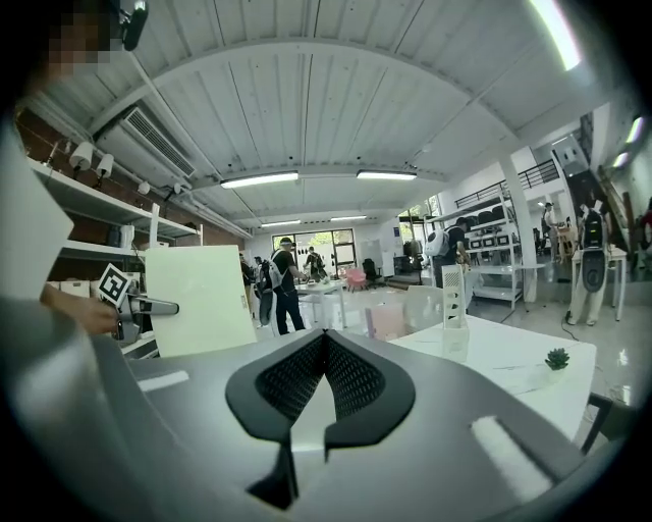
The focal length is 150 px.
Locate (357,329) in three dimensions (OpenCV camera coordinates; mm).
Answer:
(529, 1274, 2460)

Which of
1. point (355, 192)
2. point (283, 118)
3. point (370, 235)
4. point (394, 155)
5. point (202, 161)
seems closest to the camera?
point (283, 118)

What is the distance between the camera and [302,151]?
7.033 ft

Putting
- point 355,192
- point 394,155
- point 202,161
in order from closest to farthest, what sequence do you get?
point 202,161 < point 394,155 < point 355,192

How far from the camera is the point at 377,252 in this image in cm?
555.3

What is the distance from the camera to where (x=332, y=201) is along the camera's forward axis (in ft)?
14.113

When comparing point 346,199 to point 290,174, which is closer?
point 290,174

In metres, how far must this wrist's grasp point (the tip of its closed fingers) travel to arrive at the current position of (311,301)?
2.663

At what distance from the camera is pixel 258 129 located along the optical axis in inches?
61.76

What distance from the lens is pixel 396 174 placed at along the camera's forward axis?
7.937 feet

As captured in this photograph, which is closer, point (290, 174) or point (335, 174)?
point (290, 174)

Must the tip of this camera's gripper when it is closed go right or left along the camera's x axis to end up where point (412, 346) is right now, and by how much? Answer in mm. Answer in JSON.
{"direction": "right", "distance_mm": 373}

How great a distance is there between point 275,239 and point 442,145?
5020 mm

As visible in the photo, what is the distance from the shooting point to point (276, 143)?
1885 millimetres

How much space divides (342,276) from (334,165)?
12.187ft

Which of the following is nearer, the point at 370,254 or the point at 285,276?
the point at 285,276

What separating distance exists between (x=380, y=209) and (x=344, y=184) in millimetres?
1916

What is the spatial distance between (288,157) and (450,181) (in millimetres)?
3760

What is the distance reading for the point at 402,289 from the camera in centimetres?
460.8

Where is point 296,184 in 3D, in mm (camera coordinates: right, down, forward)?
(-632, -1549, 3142)

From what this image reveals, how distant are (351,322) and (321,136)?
3174 millimetres

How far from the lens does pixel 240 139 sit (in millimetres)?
1646

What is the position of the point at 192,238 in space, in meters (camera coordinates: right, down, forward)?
(-2.804, -0.362, 2.619)

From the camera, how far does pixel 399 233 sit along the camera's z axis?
221.53 inches

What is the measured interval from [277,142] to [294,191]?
1.574m

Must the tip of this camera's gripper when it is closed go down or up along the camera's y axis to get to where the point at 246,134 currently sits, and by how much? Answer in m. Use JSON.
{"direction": "up", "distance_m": 1.647}

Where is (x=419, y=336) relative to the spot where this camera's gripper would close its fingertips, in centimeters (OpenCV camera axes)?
(44.6, 33.2, 50.6)
